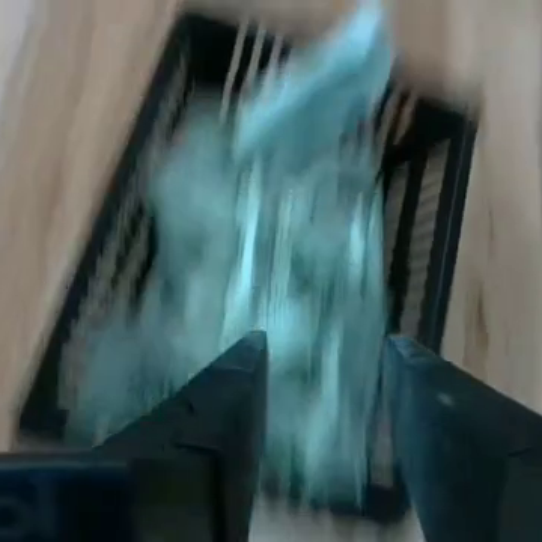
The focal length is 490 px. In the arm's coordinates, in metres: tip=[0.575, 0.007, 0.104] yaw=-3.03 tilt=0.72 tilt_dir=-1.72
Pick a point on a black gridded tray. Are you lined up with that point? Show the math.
Black gridded tray: at (216, 53)
Spot straight below the gripper: (290, 384)
Error right in the image ~ -0.029 m
Error up in the image ~ 0.121 m
Image right, in the arm's axes = (cos(yaw), sin(yaw)) = (cos(-3.03), sin(-3.03)) = (-0.994, -0.111)
Image up, in the arm's axes = (-sin(yaw), cos(yaw)) = (0.111, -0.994)
Move = error right * image right + error up * image up = -0.029 * (-0.994, -0.111) + 0.121 * (0.111, -0.994) = (0.042, -0.117) m
Target = tip + move = (0.575, 0.007) + (0.042, -0.117) = (0.617, -0.110) m
Distance to move = sqrt(0.042**2 + (-0.117)**2) = 0.124 m
Lined up (within 0.02 m)? 0.124 >= 0.02, so no
